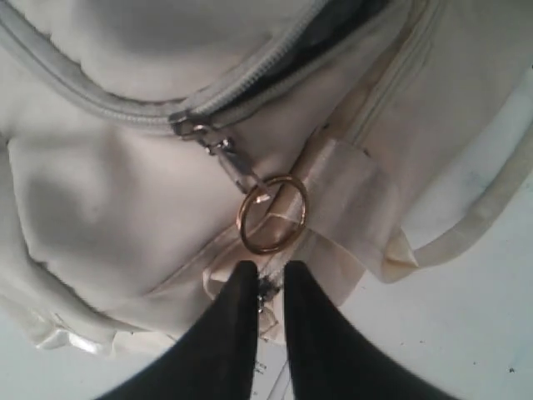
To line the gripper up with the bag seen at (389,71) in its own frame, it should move 53 mm right and 54 mm up.
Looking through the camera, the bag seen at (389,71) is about 182 mm away.
